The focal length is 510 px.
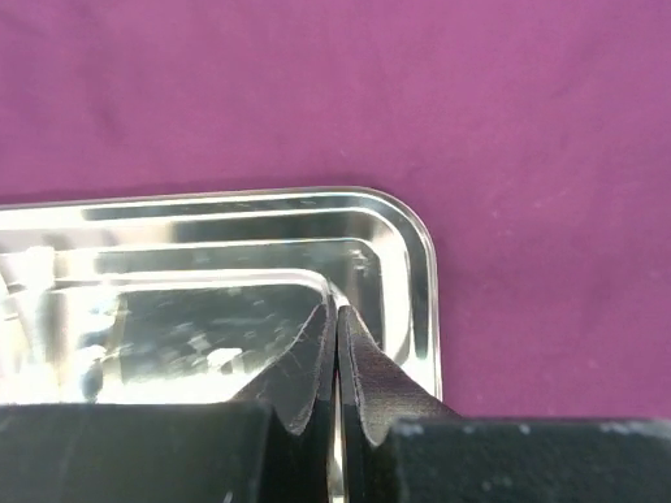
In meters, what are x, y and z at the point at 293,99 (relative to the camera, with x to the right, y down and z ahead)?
(-0.018, -0.064, 0.217)

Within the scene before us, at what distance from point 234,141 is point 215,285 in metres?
0.063

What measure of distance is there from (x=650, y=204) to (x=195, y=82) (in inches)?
7.75

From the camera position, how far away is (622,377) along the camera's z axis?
212 mm

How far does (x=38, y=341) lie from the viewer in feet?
0.773

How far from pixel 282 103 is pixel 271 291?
0.081 metres

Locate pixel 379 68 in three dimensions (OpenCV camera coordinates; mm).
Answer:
(18, -76, 212)

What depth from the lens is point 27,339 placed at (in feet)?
0.774

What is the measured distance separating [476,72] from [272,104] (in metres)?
0.086

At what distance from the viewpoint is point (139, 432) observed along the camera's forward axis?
0.108ft

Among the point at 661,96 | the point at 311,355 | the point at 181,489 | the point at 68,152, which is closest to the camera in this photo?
the point at 181,489

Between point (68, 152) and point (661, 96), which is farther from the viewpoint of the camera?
point (68, 152)

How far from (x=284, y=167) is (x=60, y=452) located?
19.3 cm

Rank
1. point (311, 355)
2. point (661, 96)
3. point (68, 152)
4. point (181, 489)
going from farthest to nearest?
point (68, 152)
point (661, 96)
point (311, 355)
point (181, 489)

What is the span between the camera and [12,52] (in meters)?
0.226

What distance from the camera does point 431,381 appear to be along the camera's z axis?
0.217 m

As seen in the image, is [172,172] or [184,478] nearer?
[184,478]

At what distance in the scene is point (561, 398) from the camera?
21.5 centimetres

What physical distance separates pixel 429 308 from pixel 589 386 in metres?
0.076

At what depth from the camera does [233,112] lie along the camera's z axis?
21.9cm

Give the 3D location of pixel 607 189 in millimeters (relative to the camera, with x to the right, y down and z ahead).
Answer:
(112, -26, 207)

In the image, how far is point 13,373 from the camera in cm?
23.8
